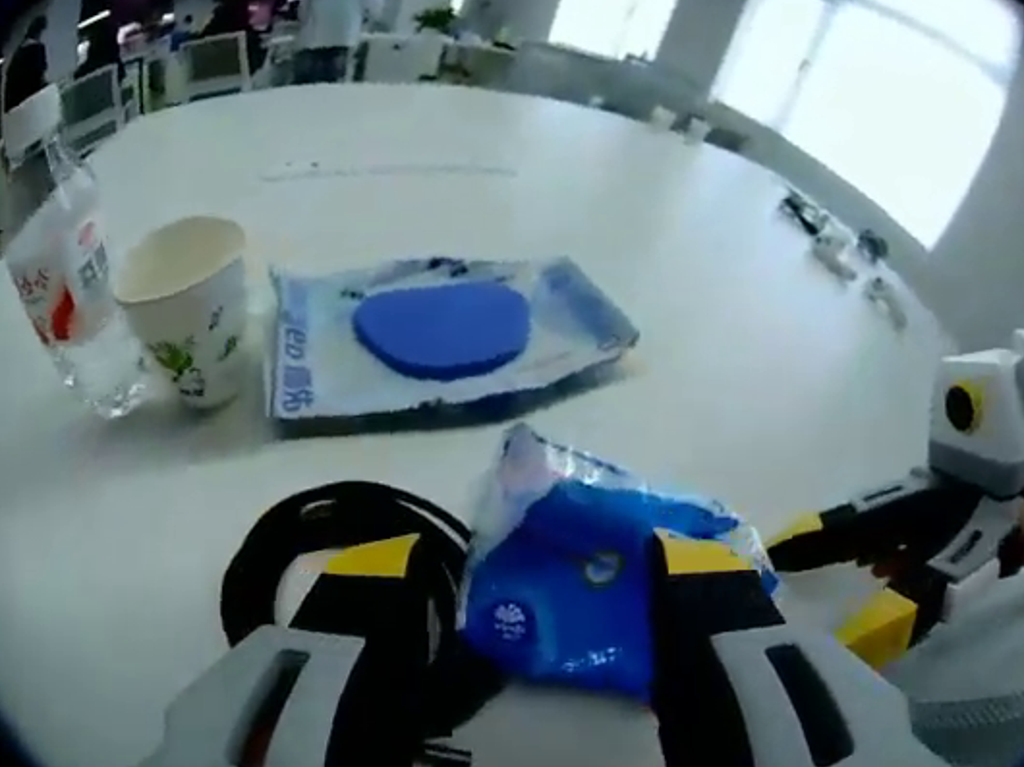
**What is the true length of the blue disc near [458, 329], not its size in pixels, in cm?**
Approx. 10.4 centimeters.

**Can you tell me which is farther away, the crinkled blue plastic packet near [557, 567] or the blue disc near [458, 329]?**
The blue disc.

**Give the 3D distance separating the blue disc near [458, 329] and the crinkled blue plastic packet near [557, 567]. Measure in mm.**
Approx. 148 millimeters.

